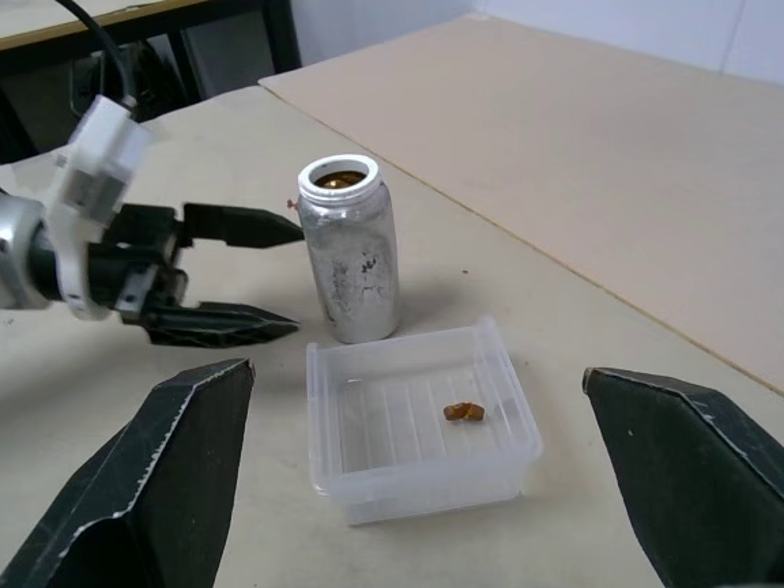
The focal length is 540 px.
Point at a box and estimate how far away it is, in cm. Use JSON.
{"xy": [379, 377], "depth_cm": 32.1}
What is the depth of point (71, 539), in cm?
5.6
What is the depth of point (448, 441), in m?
0.282
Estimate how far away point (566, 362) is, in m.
0.314
